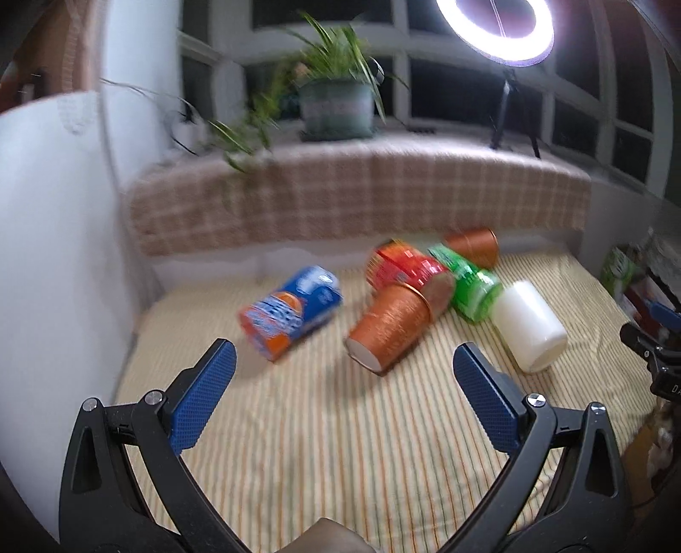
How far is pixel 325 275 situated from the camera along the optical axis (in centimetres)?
32.6

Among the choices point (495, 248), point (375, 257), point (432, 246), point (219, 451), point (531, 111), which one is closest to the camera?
point (219, 451)

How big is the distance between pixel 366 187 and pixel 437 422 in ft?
1.036

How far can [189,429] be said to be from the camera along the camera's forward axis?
0.205 feet

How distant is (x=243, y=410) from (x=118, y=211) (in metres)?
0.380

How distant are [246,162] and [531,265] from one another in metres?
0.531

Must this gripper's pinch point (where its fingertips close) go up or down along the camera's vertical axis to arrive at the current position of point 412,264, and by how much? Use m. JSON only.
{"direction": "up", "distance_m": 0.040}

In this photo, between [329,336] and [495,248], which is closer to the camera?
[329,336]

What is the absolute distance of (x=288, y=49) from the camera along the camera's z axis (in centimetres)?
75.7

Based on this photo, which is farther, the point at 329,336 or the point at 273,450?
the point at 329,336

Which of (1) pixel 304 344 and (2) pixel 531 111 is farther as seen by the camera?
(2) pixel 531 111

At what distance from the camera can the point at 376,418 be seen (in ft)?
0.752

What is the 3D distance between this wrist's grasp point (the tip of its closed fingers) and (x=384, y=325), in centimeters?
14.0

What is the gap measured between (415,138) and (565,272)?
40.8 centimetres

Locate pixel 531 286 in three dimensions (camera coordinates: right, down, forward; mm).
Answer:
(244, 22, 271)

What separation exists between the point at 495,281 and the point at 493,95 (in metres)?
1.210

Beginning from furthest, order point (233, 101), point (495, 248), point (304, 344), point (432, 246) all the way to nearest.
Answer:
1. point (233, 101)
2. point (432, 246)
3. point (495, 248)
4. point (304, 344)

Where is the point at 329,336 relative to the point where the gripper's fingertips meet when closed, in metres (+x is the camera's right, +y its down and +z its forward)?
(-0.015, 0.050, 0.193)

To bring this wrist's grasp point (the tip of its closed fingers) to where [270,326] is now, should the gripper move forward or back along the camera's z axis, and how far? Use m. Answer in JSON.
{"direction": "forward", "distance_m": 0.137}

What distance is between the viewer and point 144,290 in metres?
0.388

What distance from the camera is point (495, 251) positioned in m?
0.382

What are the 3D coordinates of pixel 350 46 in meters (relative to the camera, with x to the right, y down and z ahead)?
(0.015, -0.373, 0.320)

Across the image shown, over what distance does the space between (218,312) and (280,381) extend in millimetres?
161

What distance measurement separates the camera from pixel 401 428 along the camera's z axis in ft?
0.713

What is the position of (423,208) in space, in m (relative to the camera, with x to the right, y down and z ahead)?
(0.129, -0.097, 0.393)

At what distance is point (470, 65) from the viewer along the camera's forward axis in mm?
834

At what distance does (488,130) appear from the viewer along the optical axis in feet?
3.387
